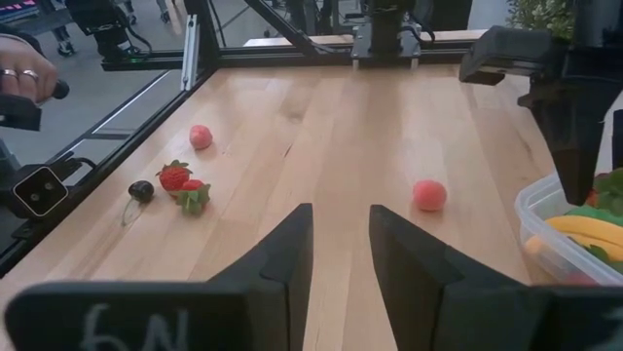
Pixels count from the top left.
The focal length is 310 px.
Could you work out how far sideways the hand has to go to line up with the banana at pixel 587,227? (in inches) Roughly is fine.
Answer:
Probably 8 inches to the right.
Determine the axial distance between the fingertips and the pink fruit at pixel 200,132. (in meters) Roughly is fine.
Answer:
0.33 meters from the fingertips.
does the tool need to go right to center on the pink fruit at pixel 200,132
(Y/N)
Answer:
N
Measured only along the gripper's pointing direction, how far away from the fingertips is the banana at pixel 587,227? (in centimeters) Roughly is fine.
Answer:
Close to 11 centimeters.
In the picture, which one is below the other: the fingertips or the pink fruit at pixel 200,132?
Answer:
The fingertips appear below the pink fruit at pixel 200,132 in the picture.
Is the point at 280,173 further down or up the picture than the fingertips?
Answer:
In the picture, the point at 280,173 appears further up.
